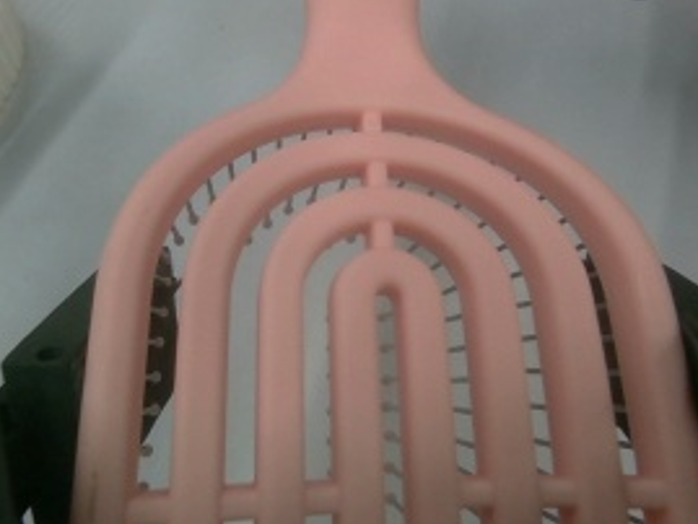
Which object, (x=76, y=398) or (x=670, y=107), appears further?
(x=670, y=107)

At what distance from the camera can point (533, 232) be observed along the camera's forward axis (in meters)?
0.070

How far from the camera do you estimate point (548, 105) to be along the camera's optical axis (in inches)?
10.49

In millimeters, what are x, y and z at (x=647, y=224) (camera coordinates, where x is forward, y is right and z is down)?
(244, 127, -16)

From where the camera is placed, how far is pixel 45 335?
0.072m

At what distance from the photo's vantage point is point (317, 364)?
0.203 metres

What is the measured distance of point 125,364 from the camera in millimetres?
67

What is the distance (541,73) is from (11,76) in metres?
0.242

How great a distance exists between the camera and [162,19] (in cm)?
26.8

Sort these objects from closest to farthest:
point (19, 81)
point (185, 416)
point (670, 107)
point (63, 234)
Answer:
point (185, 416) → point (63, 234) → point (19, 81) → point (670, 107)

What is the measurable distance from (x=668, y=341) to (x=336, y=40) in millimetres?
60

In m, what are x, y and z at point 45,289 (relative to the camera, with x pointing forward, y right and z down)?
(0.204, -0.113, 0.010)

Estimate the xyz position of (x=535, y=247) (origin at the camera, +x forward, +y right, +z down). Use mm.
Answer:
(70, 23, -2)

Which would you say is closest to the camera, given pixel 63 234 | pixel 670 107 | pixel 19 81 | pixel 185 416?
pixel 185 416

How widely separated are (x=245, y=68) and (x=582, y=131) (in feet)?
0.520

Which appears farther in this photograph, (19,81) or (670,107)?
(670,107)

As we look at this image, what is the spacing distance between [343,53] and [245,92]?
182 mm

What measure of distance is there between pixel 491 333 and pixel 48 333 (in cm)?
5.6

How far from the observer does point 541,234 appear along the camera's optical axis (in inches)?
2.77

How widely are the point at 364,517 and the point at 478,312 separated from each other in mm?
25

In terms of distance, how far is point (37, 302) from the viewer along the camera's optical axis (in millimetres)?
202

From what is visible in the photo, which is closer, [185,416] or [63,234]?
[185,416]

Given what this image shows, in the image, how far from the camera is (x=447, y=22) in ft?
0.932
